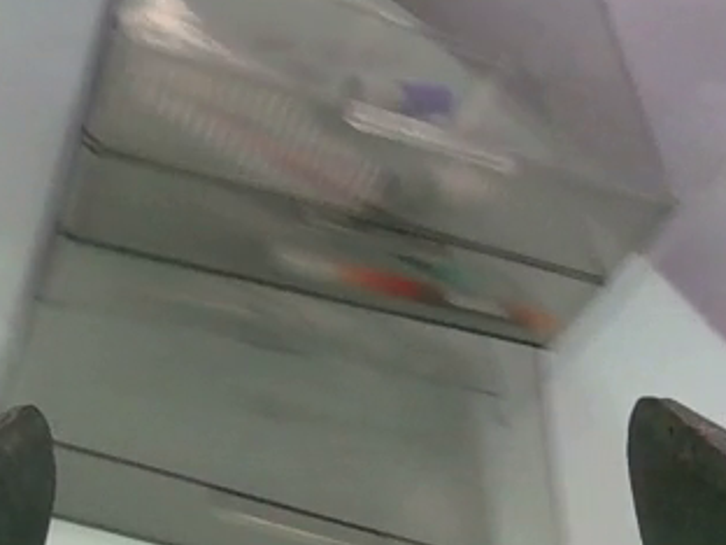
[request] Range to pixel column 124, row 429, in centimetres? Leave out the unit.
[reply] 42.4
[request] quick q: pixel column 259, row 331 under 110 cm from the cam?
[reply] Yep.
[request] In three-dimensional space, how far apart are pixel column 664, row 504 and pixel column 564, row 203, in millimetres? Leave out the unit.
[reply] 284
